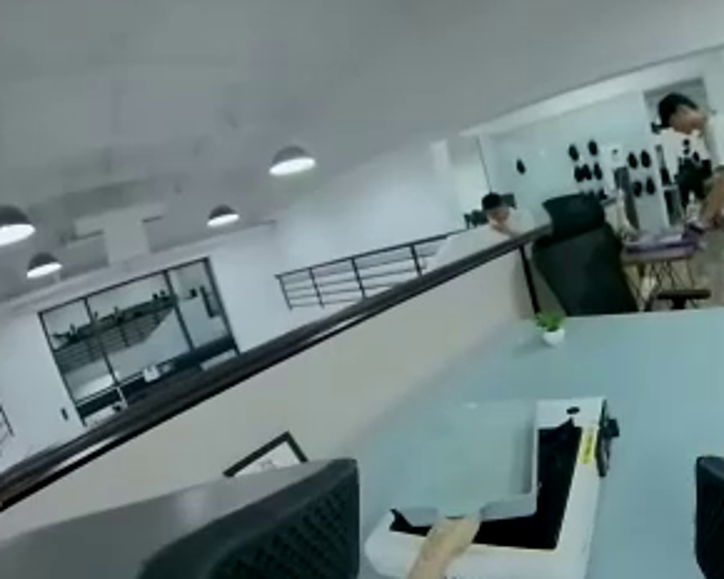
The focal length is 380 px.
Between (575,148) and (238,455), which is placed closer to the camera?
(238,455)

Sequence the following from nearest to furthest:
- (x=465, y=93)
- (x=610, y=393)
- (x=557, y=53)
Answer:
(x=610, y=393), (x=557, y=53), (x=465, y=93)

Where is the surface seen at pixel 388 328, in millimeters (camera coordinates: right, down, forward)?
(65, 101, 1014)

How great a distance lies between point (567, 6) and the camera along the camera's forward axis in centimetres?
265.8

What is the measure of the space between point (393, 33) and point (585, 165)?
10.352ft

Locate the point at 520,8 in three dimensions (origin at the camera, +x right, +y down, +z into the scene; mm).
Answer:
(1315, -2853, 3017)

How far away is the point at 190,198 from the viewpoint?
271.13 inches

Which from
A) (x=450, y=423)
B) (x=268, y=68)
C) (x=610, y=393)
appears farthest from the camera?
(x=268, y=68)

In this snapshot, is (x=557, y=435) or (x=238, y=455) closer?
(x=557, y=435)

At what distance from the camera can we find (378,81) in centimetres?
465.4

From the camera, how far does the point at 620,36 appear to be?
2.392m

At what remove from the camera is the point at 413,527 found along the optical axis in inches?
17.05

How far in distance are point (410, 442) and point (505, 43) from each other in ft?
13.058

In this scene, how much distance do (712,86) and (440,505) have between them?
5342 mm

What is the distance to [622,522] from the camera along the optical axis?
355 mm

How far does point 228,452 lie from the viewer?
75.0 cm

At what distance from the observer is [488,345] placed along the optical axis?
3.843 feet

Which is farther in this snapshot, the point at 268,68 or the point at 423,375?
the point at 268,68

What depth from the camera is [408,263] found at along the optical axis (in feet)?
18.871

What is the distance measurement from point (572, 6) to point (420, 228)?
3.543 metres

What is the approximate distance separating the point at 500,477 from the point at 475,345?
0.848 meters

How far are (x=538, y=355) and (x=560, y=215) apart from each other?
2.263 ft

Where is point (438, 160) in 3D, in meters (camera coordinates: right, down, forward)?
(0.938, -1.740, 4.929)
